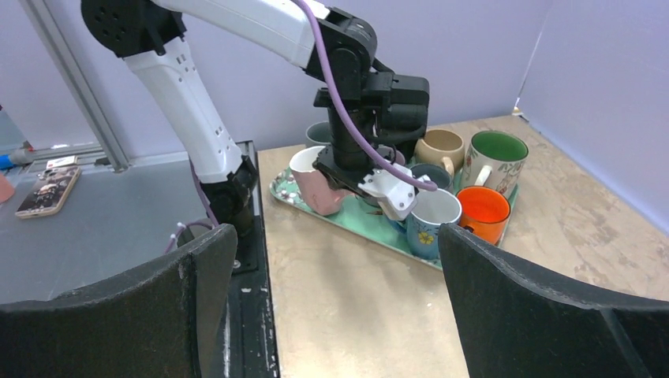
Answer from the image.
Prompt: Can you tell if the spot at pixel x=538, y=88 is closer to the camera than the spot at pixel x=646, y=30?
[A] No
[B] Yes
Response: A

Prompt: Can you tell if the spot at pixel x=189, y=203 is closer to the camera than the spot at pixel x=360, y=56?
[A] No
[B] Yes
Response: A

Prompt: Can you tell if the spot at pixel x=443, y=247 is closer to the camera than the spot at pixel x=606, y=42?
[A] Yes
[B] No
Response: A

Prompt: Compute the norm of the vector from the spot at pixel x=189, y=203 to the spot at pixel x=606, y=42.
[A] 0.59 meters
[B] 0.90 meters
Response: B

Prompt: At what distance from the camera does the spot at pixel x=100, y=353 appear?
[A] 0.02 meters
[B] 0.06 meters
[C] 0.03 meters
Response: B

